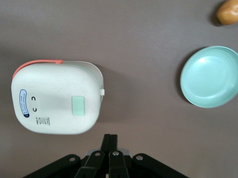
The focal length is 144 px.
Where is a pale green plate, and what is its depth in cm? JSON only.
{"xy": [210, 76], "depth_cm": 46.5}
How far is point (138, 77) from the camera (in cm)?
47.2
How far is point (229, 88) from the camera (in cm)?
46.9
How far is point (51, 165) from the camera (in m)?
0.095
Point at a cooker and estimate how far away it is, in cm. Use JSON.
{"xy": [56, 96], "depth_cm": 29.5}
